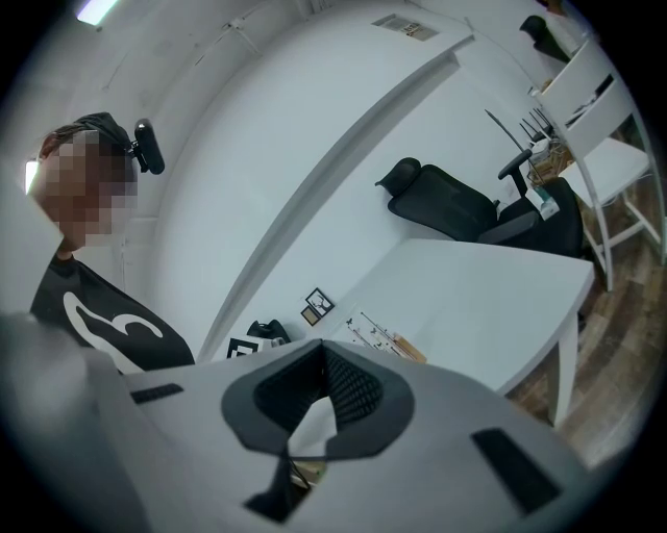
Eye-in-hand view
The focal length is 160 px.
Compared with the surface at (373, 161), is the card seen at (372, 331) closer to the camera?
Yes
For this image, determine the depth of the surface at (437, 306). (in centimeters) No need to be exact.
Around 29 centimeters
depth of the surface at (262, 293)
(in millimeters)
Around 1309 millimeters
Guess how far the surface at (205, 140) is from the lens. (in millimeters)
Around 993 millimeters
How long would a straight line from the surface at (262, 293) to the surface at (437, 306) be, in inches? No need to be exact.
Around 52 inches
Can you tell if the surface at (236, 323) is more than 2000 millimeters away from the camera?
No
